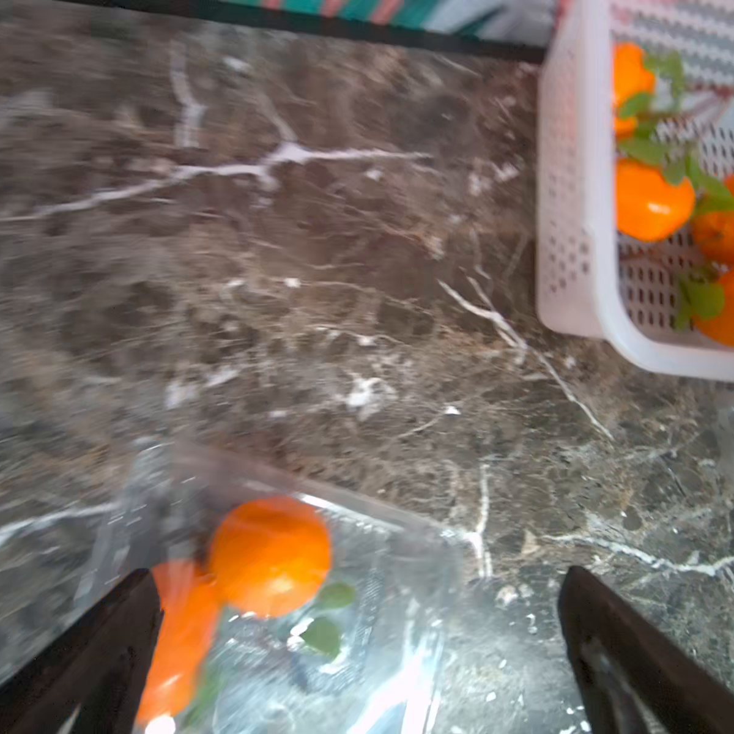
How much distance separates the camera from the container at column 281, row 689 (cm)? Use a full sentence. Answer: The camera is separated from the container at column 281, row 689 by 24.7 centimeters.
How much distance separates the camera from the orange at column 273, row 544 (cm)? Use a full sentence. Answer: The camera is separated from the orange at column 273, row 544 by 20.4 centimeters.
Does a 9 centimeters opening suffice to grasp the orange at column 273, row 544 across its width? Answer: yes
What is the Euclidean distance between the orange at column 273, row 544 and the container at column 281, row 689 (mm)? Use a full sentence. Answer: The orange at column 273, row 544 and the container at column 281, row 689 are 109 millimeters apart.
